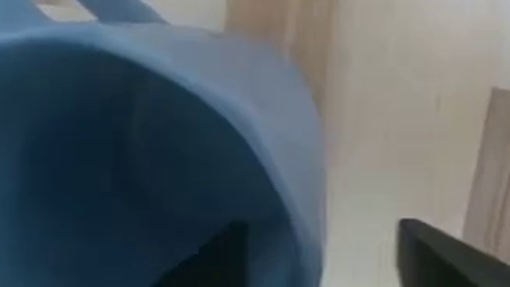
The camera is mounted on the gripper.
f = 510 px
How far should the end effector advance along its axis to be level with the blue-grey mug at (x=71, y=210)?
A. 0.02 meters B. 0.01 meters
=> A
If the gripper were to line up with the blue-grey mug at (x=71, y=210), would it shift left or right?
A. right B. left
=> B
